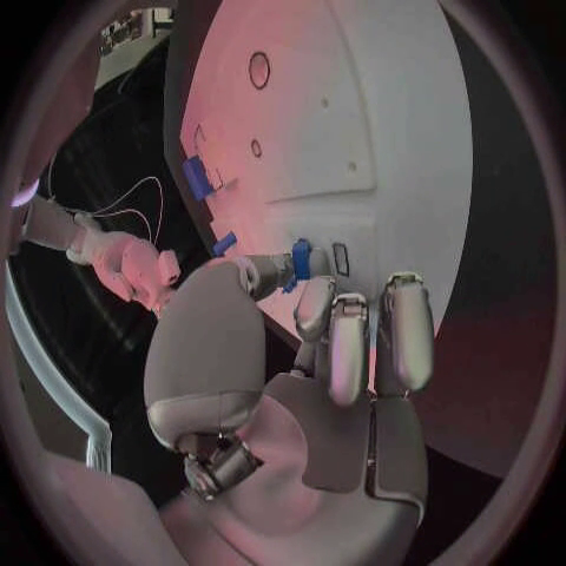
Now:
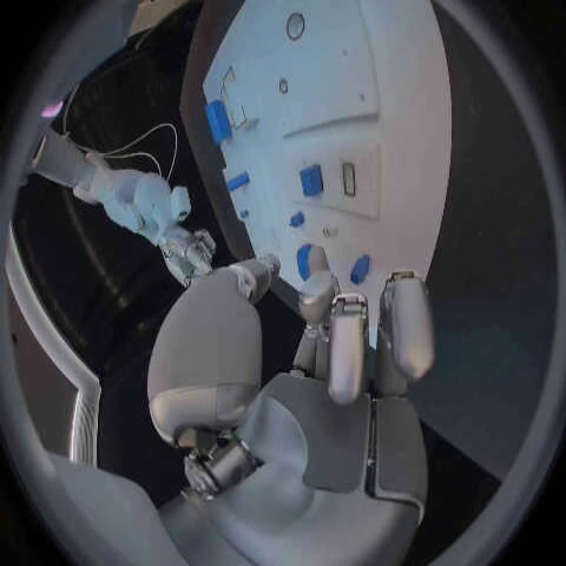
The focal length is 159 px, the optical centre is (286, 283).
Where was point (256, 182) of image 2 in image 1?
[244, 244]
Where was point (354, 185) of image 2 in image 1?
[347, 266]
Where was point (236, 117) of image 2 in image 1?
[213, 178]
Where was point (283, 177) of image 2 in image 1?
[270, 244]
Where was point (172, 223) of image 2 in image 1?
[163, 288]
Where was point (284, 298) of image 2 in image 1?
[283, 338]
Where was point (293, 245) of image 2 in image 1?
[288, 307]
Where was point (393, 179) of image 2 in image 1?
[392, 261]
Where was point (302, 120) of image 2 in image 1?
[283, 190]
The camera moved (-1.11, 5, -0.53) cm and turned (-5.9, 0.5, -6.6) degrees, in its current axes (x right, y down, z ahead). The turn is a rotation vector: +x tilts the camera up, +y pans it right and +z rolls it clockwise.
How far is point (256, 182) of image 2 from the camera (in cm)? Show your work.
Same point in image 1: (244, 244)
Lens distortion: too large to triangulate
Depth by eye ≈ 23.3 cm
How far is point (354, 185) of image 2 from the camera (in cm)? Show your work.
Same point in image 1: (347, 266)
Lens distortion: too large to triangulate
Depth by eye ≈ 11.9 cm
